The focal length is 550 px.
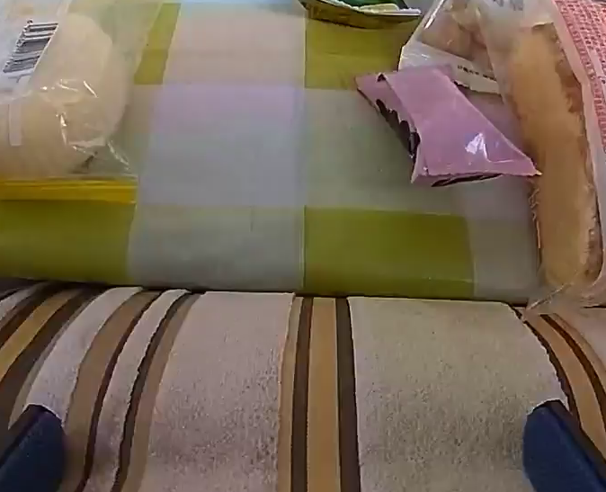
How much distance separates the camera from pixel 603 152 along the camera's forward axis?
0.14 meters

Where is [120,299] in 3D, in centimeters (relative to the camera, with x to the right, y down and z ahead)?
(-5.5, 1.6, 15.9)

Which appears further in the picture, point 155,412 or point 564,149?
point 564,149

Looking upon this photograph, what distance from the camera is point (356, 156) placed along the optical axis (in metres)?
0.20

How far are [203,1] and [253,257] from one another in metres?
0.14

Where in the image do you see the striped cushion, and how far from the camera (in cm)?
(257,469), 10.3 cm

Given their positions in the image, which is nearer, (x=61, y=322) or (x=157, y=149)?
(x=61, y=322)

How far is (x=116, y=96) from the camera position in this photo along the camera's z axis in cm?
17.4

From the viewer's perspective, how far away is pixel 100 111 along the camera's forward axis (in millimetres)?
163

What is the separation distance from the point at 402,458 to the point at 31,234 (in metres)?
0.14

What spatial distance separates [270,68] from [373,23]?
2.06 inches

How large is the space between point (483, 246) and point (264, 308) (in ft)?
0.27

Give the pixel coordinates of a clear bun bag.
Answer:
(32, 91)

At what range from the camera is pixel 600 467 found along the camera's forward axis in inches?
3.29

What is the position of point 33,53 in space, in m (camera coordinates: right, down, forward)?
(-0.086, -0.062, 0.156)

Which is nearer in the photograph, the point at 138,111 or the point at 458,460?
the point at 458,460

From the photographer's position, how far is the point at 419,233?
185 mm

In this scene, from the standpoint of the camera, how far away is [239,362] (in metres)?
0.13

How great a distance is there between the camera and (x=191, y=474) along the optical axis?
10.3 centimetres
